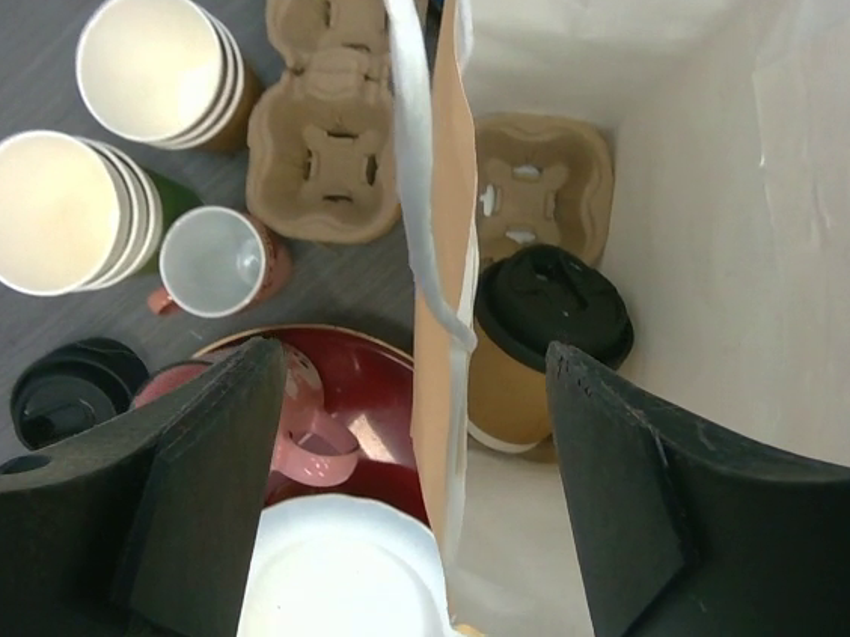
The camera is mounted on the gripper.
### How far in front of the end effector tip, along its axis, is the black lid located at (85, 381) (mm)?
Roughly 130 mm.

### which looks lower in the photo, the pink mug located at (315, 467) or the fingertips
The pink mug located at (315, 467) is lower in the photo.

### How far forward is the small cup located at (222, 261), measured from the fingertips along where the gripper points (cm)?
Around 19.5 cm forward.

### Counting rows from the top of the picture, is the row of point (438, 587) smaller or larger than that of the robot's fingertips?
The row number is larger for point (438, 587).

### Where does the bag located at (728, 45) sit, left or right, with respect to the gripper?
I'd say right.

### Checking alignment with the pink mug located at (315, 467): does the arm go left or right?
left

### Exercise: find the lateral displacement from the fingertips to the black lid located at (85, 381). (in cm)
Maybe 23.7 cm to the left.

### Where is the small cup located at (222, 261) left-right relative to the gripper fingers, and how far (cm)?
Looks like 13.9 cm to the left.

